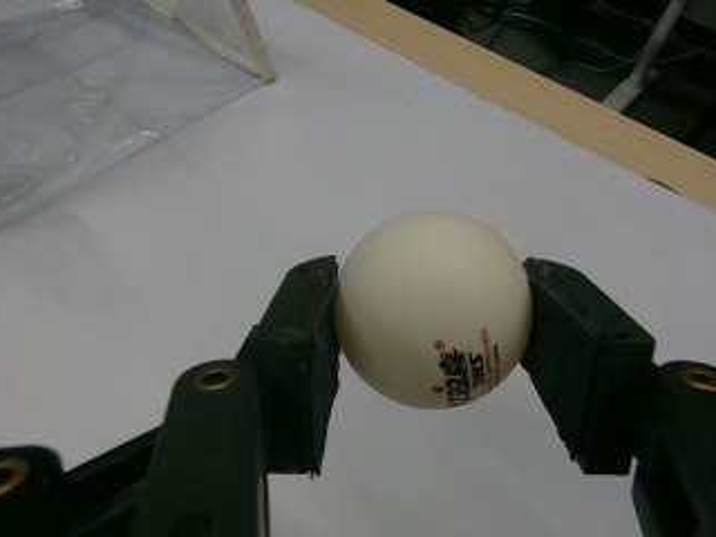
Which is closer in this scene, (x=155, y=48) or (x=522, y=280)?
(x=522, y=280)

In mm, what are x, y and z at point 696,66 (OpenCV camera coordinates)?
(1106, -662, 1503)

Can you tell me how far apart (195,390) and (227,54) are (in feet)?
1.21

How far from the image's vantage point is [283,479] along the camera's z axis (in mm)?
205

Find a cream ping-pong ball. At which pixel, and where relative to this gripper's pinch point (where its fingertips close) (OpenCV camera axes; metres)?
(435, 307), offset (-0.004, 0.000, -0.034)

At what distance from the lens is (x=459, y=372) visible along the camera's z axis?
78 mm

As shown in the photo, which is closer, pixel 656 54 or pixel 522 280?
pixel 522 280

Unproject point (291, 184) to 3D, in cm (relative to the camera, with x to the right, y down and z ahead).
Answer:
(-4.0, -5.2, 30.4)

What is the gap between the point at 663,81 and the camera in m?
1.47

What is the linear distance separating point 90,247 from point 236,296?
8.7 centimetres

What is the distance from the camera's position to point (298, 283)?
0.301 ft

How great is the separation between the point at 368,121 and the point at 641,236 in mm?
194

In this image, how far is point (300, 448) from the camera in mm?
74

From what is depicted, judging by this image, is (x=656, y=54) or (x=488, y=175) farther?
(x=656, y=54)

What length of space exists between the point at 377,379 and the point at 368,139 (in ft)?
0.88

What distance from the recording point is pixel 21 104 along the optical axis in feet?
1.12

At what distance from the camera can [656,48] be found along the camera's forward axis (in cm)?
133.2

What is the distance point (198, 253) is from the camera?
27.2cm
